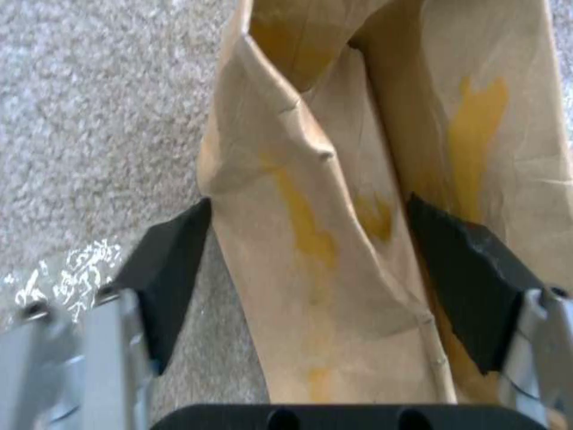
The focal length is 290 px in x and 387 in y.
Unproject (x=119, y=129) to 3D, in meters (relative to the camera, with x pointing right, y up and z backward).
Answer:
(-0.071, 0.027, -0.122)

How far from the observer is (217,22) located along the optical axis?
5.15 inches

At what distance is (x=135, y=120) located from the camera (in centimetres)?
12.4

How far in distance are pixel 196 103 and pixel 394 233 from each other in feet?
0.344

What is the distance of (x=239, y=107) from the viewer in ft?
0.284

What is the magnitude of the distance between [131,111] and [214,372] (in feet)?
0.303

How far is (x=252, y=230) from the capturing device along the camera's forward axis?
12.4 centimetres

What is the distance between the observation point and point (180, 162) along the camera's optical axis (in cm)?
12.7

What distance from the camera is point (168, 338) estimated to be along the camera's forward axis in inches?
3.40

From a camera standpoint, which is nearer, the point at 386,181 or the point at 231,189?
the point at 231,189

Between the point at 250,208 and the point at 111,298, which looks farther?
the point at 250,208

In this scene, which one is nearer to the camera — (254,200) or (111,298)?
(111,298)

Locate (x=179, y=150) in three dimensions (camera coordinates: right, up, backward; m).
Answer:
(-0.047, 0.021, -0.127)

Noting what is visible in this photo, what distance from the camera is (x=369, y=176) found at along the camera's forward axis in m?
0.143

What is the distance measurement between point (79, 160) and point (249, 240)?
0.074 m

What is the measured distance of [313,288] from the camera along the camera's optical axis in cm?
12.2

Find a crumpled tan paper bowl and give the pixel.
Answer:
(358, 197)

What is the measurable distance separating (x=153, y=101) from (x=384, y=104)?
0.343ft
